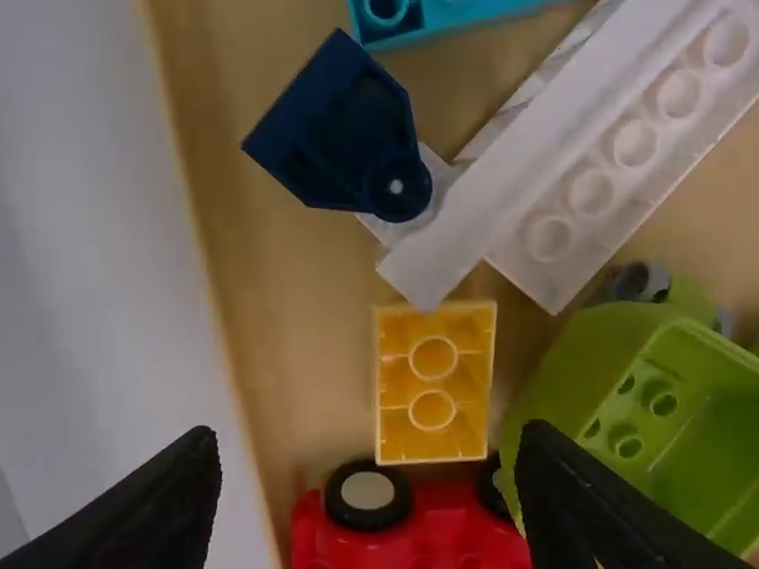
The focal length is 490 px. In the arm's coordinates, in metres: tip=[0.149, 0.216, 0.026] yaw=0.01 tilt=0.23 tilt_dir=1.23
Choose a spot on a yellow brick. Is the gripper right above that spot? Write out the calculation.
Yellow brick: at (433, 382)
Where the gripper would land: (354, 335)
Gap right in the picture ≈ 0.022 m
Gap up in the picture ≈ -0.007 m
Picture right, in the arm's axes = (cos(yaw), sin(yaw)) = (cos(0.01), sin(0.01)) = (1.000, 0.010)
Picture up, in the arm's axes = (-sin(yaw), cos(yaw)) = (-0.010, 1.000)
Move = gap right × picture right + gap up × picture up = 0.022 × (1.000, 0.010) + (-0.007) × (-0.010, 1.000) = (0.022, -0.007) m
New position = tip + move = (0.149, 0.216) + (0.022, -0.007) = (0.171, 0.209) m
Distance to move = √(0.022² + (-0.007)²) = 0.023 m
Lined up (within 0.02 m)? 0.023 ≥ 0.02, so no
